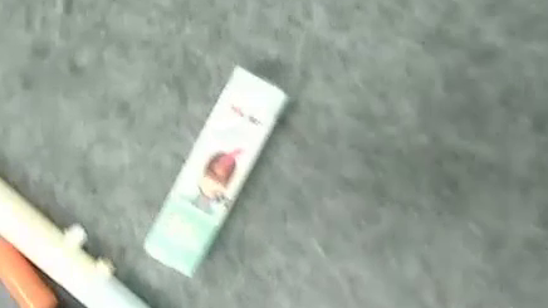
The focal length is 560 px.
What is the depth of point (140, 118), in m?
0.180
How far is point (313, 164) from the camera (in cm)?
18.2
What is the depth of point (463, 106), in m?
0.181
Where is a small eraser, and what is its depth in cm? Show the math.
Pixel: (238, 127)
Edges: (167, 264), (262, 80)
Size in the image = √((262 − 167)² + (264 − 80)²) = 207 px
Actual size ≈ 6.5 cm
Depth = focal length × actual size / size in the image = 560 × 6.5 / 207 = 17.6 cm
